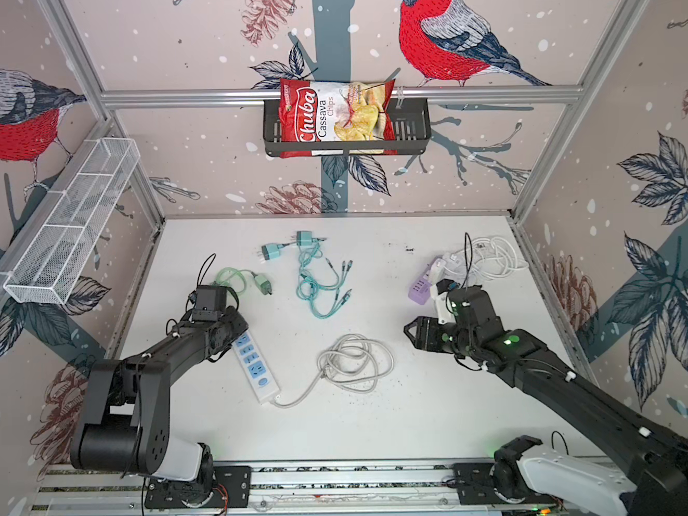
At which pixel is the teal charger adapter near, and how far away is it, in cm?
(270, 252), 111.7 cm
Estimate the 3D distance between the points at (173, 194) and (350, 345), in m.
0.75
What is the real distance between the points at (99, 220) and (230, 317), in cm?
34.9
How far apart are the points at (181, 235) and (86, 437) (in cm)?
85.5
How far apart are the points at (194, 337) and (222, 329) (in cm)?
11.1
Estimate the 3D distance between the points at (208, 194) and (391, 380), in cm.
79.7
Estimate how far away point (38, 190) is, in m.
0.78
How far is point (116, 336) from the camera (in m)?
1.03
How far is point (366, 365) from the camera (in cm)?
90.9
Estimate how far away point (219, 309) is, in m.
0.77
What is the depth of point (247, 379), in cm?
87.5
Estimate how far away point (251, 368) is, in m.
0.88
